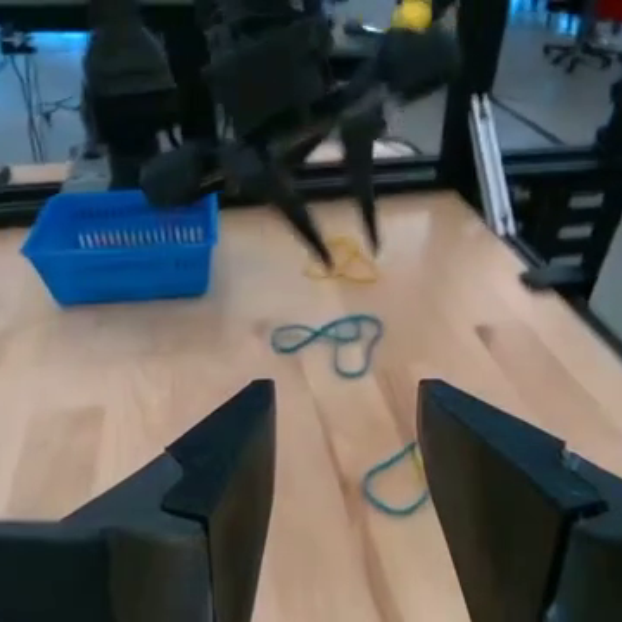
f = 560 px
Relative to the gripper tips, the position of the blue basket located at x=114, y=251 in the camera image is higher.
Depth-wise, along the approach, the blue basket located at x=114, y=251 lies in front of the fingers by 33 cm.
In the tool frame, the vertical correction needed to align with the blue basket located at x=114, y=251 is 5 cm down.
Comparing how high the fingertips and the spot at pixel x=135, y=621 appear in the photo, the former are higher.
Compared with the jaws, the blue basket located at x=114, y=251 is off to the left.
